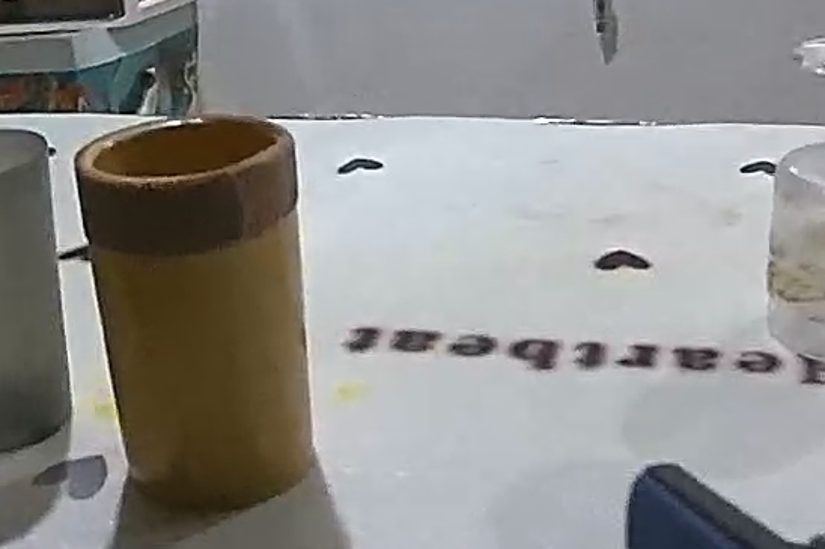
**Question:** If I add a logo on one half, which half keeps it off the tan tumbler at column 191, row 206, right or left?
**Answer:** Right

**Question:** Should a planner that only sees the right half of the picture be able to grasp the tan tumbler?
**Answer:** No

